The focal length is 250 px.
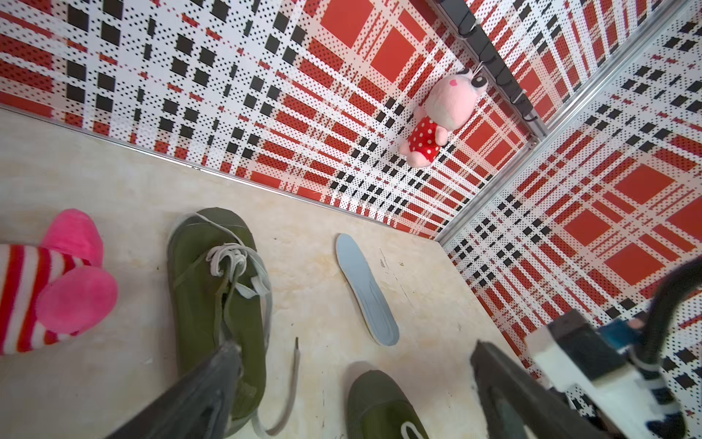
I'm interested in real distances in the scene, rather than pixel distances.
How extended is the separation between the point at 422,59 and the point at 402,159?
22.8 cm

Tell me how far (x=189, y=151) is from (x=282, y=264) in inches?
11.14

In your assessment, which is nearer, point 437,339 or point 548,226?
point 437,339

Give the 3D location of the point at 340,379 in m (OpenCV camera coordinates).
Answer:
(-0.019, 0.203, 0.329)

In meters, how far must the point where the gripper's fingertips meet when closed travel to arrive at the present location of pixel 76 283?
0.210

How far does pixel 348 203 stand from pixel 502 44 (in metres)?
0.493

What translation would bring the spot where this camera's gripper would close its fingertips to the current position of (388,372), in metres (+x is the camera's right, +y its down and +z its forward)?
(0.052, 0.174, 0.286)

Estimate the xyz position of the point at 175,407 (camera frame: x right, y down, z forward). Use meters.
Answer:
(-0.048, 0.048, 0.066)

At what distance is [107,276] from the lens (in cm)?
18.6

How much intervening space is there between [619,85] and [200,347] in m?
1.047

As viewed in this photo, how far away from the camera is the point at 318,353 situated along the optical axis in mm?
336

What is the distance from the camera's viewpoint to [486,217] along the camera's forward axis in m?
0.850

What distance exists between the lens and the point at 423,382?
1.334ft

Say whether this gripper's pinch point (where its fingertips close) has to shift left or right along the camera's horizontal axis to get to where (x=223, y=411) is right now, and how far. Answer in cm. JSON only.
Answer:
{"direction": "left", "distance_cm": 4.7}

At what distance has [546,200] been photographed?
28.61 inches

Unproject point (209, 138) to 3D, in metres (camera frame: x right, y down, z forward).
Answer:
(-0.278, -0.141, 0.471)

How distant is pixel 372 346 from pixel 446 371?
0.553ft

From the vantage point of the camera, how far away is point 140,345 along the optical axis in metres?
0.235

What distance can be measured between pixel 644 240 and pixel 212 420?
2.816 feet

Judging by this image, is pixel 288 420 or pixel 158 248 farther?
pixel 158 248

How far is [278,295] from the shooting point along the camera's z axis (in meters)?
0.362

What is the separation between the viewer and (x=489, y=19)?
482mm

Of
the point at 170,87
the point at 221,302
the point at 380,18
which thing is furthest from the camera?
the point at 380,18

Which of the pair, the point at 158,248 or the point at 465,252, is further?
the point at 465,252

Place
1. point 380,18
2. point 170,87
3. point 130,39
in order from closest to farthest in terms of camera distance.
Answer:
point 130,39, point 170,87, point 380,18

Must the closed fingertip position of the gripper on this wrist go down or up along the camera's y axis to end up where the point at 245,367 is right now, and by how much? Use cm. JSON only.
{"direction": "down", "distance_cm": 8.0}

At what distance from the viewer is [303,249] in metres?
0.461
